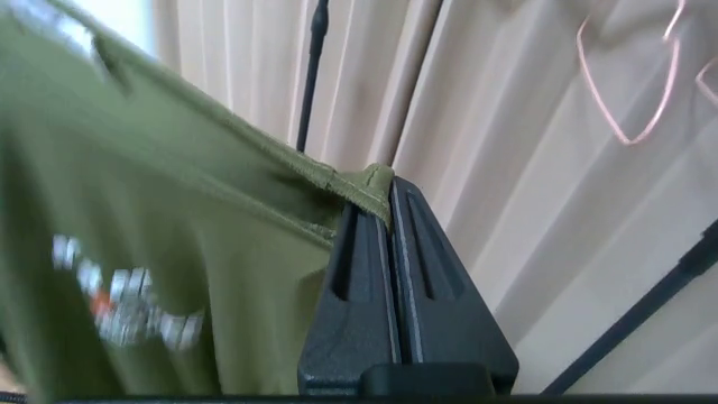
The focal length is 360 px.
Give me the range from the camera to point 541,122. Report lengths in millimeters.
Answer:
664 millimeters
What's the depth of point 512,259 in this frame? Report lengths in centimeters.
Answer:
87.5 centimeters
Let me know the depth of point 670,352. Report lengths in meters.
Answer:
0.705 meters
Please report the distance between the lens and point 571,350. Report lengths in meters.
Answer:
0.849 meters
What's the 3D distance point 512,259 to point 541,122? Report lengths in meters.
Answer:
0.353 meters
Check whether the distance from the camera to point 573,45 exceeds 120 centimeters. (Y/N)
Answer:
N
